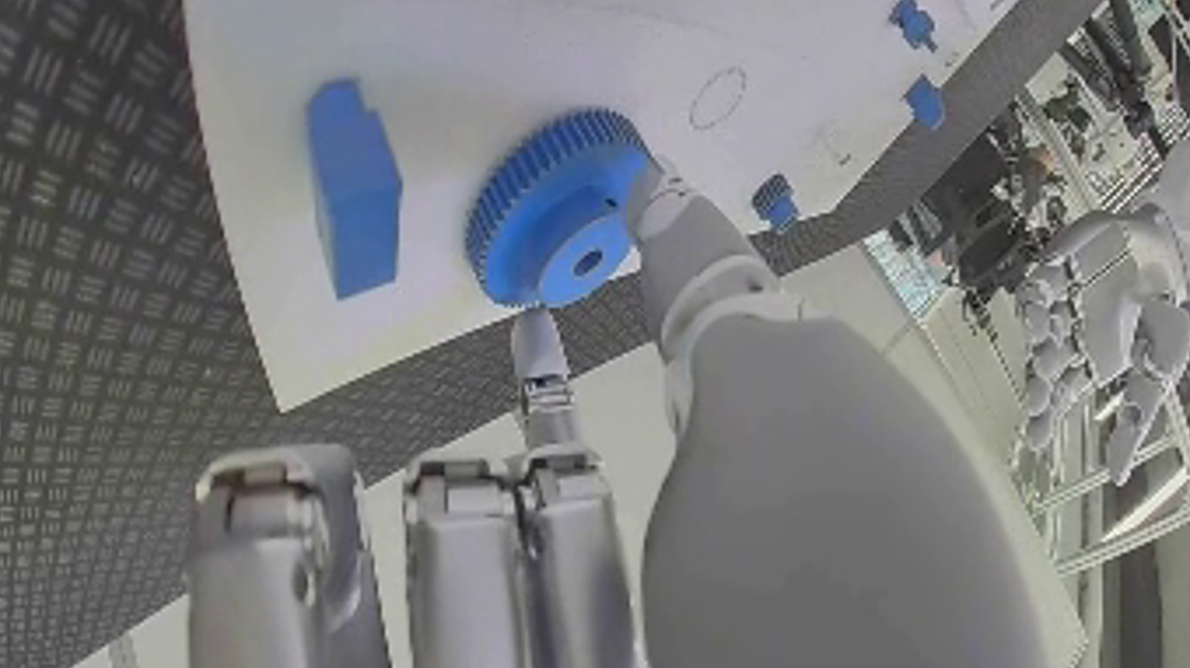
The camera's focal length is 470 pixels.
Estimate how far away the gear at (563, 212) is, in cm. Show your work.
Real size ≈ 5.5 cm
Edge pixels: (484, 292), (638, 138)
Size in the image = √((638 − 484)² + (292 − 138)²) = 218 px
Distance = focal length × real size ÷ size in the image = 470 × 5.5 ÷ 218 = 11.9 cm
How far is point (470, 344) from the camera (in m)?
0.187
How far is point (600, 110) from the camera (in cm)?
12.0
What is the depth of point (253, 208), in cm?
7.0
